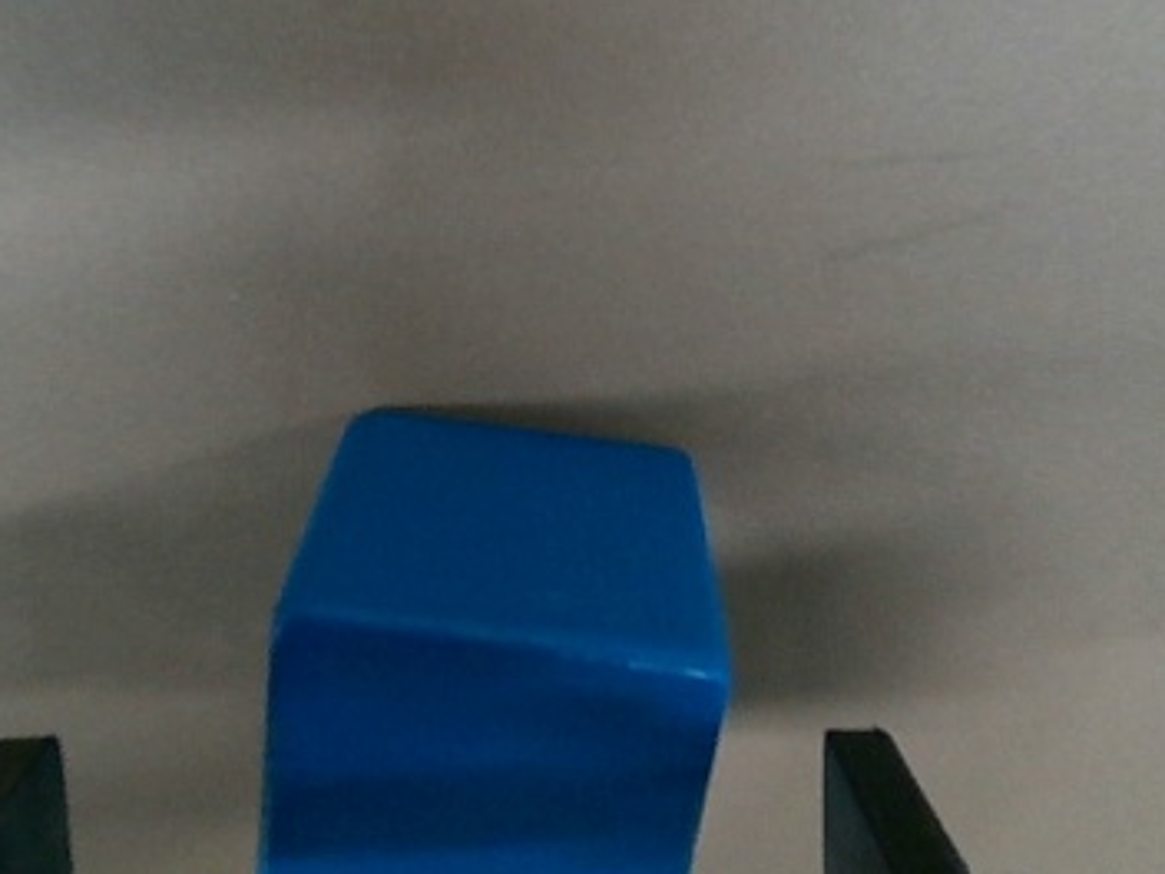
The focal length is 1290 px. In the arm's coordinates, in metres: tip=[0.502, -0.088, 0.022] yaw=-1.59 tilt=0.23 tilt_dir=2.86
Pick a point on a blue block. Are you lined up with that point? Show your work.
Blue block: at (501, 673)
Going straight down, the gripper lands at: (443, 749)
Error right in the picture ≈ 0.009 m
Error up in the picture ≈ 0.023 m
Picture right, in the arm's axes = (cos(yaw), sin(yaw)) = (cos(-1.59), sin(-1.59)) = (-0.019, -1.000)
Picture up, in the arm's axes = (-sin(yaw), cos(yaw)) = (1.000, -0.019)
Move = error right × picture right + error up × picture up = 0.009 × (-0.019, -1.000) + 0.023 × (1.000, -0.019) = (0.023, -0.009) m
Goal = tip + move = (0.502, -0.088) + (0.023, -0.009) = (0.525, -0.097) m
Distance to move = √(0.023² + (-0.009)²) = 0.025 m
Lined up (within 0.02 m)? 0.025 ≥ 0.02, so no
